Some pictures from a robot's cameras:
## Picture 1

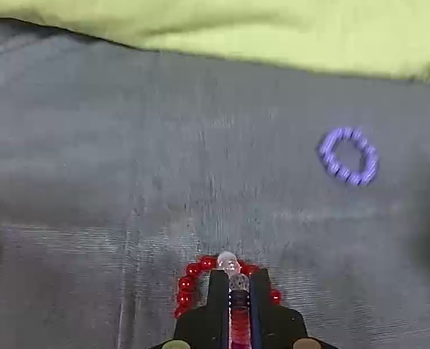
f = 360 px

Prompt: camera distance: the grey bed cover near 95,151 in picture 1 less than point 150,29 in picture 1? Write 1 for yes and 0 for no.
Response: 1

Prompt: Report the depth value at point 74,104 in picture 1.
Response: In camera coordinates, point 74,104 in picture 1 has a depth of 280 mm.

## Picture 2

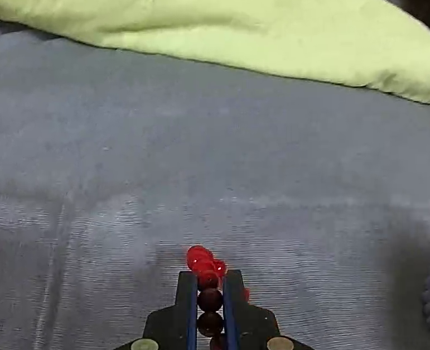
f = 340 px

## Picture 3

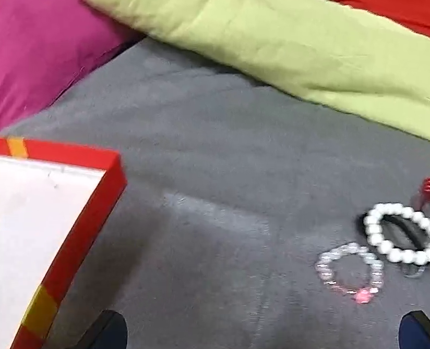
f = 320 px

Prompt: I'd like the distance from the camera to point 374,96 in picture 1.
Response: The distance from the camera to point 374,96 in picture 1 is 346 mm.

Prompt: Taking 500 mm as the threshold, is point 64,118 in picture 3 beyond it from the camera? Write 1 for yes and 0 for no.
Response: 0

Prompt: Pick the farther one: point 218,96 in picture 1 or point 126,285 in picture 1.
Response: Of the two, point 218,96 in picture 1 and point 126,285 in picture 1, the farther is point 218,96 in picture 1.

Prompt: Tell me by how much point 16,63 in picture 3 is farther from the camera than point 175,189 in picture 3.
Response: Point 16,63 in picture 3 is farther from the camera than point 175,189 in picture 3 by 92 mm.

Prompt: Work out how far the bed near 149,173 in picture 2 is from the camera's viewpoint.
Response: The camera is separated from the bed near 149,173 in picture 2 by 217 mm.

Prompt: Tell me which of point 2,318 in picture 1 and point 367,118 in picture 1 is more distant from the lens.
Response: Between point 2,318 in picture 1 and point 367,118 in picture 1, the more distant from the lens is point 367,118 in picture 1.

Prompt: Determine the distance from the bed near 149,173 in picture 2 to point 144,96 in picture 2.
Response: The segment joining the bed near 149,173 in picture 2 and point 144,96 in picture 2 has a length of 90 mm.

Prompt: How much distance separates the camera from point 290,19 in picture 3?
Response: The distance from the camera to point 290,19 in picture 3 is 350 mm.

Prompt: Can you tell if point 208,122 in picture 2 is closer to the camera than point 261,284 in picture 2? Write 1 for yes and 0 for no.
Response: 0

